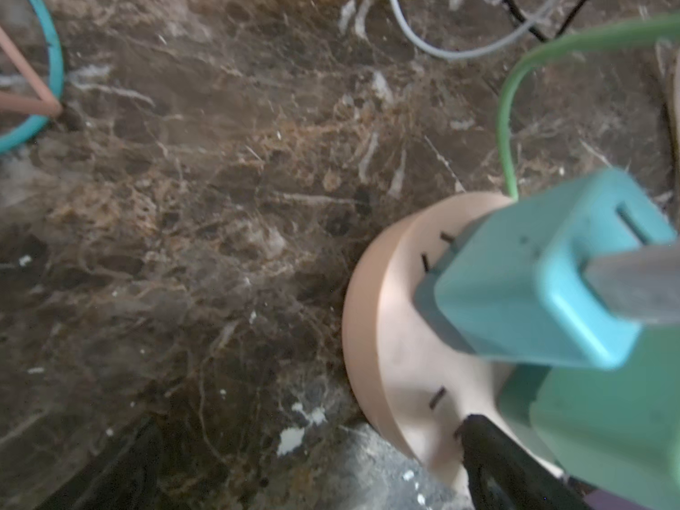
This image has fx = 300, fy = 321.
Question: Viewed in portrait after an anticlockwise quarter-turn, does the green charger located at (640, 422) lie toward the bottom or top?
Answer: Top.

Question: If the camera rolled a half turn around its lens axis, which side of the image would the green charger located at (640, 422) be on, right or left?
Answer: Left.

